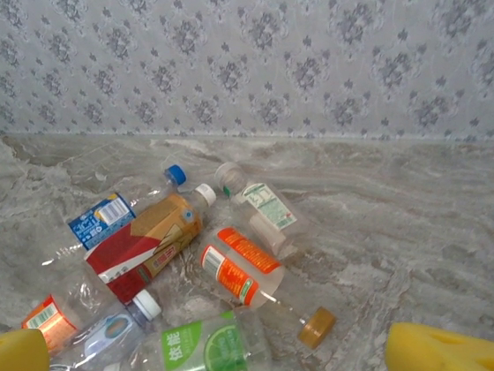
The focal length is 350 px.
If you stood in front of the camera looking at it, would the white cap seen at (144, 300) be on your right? Yes.
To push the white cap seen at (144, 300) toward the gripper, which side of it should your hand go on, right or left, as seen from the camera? Left.
